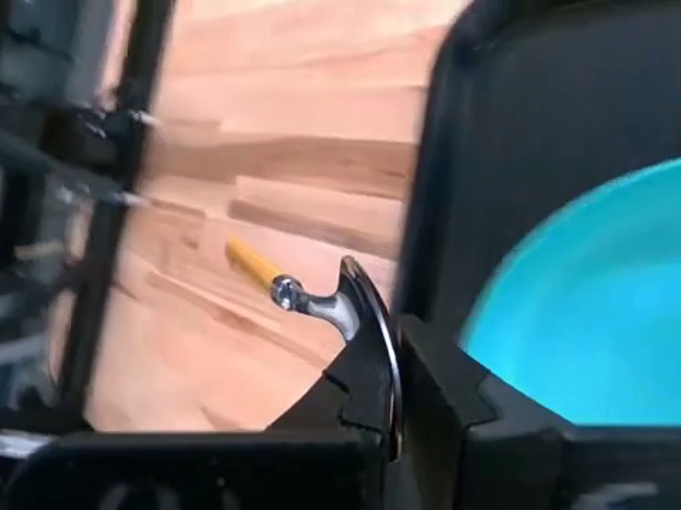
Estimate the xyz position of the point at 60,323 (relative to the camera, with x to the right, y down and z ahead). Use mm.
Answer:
(-416, 102, 691)

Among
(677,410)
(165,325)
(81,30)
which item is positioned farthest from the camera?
(81,30)

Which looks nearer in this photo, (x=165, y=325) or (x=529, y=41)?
(x=529, y=41)

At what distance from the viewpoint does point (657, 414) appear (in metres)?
0.223

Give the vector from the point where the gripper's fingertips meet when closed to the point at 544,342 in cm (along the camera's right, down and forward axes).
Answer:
(10.2, 3.1, 14.8)

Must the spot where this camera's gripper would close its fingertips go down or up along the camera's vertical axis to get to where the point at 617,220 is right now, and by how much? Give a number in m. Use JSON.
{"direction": "up", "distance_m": 0.036}

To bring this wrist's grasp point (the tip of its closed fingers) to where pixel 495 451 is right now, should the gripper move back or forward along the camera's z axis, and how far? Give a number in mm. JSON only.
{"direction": "back", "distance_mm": 57}

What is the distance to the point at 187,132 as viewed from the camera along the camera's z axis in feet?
1.803

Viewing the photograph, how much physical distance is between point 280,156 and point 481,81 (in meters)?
0.201

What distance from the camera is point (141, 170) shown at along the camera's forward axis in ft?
2.015

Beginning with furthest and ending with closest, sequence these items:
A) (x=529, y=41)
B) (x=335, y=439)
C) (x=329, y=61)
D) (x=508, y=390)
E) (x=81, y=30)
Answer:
1. (x=81, y=30)
2. (x=329, y=61)
3. (x=529, y=41)
4. (x=508, y=390)
5. (x=335, y=439)

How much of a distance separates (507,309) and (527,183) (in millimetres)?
84

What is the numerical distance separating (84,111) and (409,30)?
449 mm

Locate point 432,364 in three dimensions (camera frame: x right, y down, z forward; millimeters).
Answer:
(16, 19, 78)

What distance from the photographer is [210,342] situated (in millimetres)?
474

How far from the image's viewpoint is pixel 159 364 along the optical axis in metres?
0.533

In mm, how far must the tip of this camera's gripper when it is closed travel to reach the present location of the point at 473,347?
170

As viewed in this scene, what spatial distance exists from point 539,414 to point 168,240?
1.776ft

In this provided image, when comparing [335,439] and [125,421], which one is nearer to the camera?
[335,439]

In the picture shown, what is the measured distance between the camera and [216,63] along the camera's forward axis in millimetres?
529

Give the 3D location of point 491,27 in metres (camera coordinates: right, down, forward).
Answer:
(0.100, -0.150, 0.299)

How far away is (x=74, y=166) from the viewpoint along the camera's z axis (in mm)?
577

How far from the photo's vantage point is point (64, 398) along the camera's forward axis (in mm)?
634

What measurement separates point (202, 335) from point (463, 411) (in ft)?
1.496

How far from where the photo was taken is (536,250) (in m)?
0.241
